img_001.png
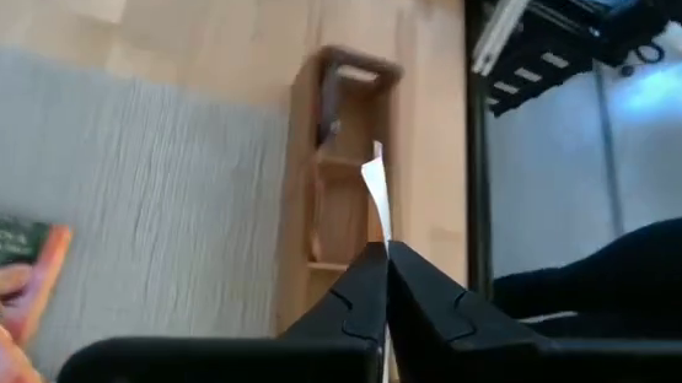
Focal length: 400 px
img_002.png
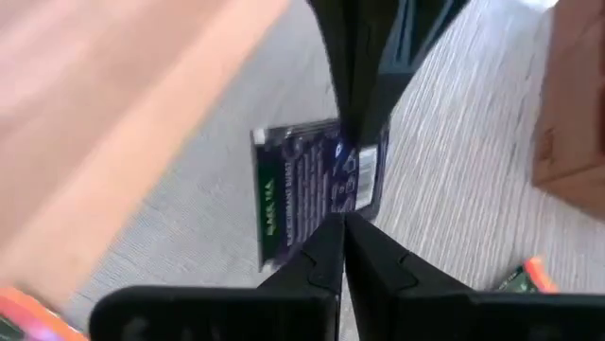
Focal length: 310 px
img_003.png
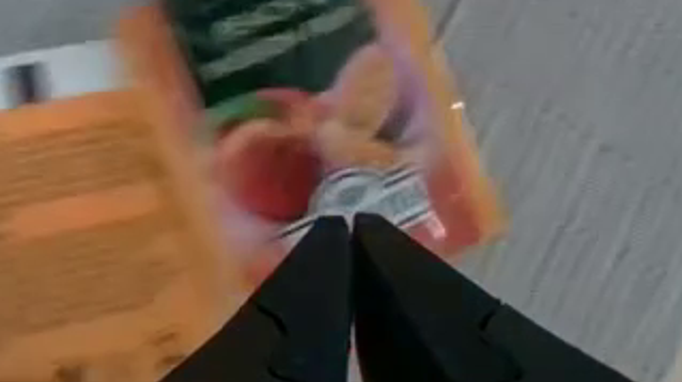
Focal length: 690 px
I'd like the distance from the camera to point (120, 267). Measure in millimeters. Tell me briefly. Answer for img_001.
About 261 mm.
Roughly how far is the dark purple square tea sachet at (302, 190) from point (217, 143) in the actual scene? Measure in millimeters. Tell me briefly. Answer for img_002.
Estimated: 91 mm.
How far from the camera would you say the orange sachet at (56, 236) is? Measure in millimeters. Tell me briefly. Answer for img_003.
I'd say 136 mm.
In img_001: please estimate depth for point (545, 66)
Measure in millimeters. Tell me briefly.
Depth: 566 mm.
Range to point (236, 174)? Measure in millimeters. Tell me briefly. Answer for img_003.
Depth: 146 mm.
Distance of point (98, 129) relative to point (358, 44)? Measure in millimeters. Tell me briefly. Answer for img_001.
That's roughly 238 mm.
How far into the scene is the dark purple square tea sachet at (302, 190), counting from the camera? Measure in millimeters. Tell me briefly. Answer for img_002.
About 125 mm.
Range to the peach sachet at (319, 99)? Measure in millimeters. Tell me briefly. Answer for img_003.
About 150 mm from the camera.
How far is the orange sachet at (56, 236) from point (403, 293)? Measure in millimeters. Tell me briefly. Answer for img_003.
I get 86 mm.
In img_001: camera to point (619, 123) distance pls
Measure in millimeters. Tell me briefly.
1830 mm from the camera.
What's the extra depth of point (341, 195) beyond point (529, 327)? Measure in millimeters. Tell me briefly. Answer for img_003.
Depth difference is 80 mm.
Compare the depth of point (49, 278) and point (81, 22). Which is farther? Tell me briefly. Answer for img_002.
Point (81, 22) is more distant.
